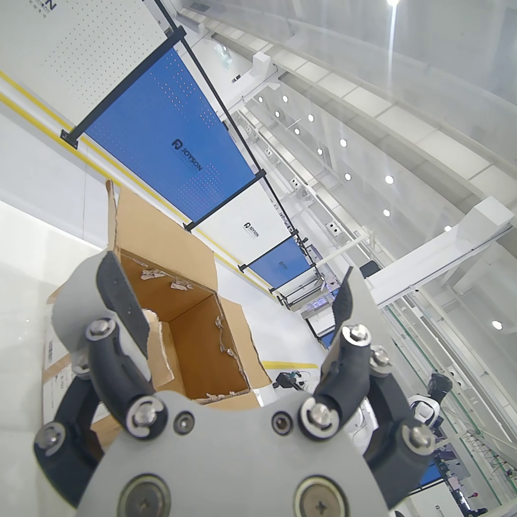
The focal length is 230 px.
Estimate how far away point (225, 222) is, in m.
3.09
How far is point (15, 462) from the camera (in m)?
0.24
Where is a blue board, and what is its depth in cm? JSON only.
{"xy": [162, 128], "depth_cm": 196.6}
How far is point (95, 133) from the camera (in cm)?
181.9
